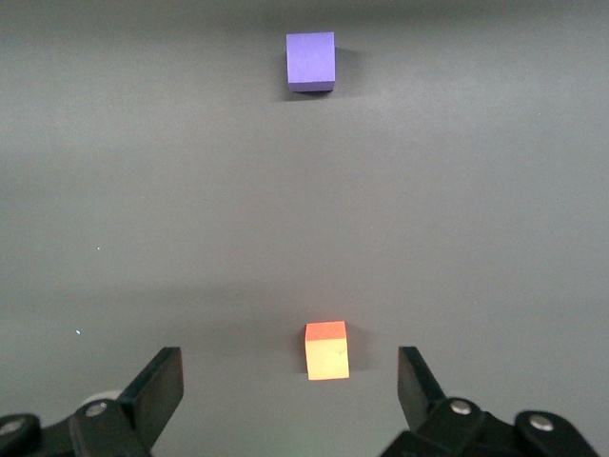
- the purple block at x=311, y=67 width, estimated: 6.0 centimetres.
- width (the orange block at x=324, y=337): 5.9 centimetres.
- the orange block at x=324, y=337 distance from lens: 53.9 centimetres.
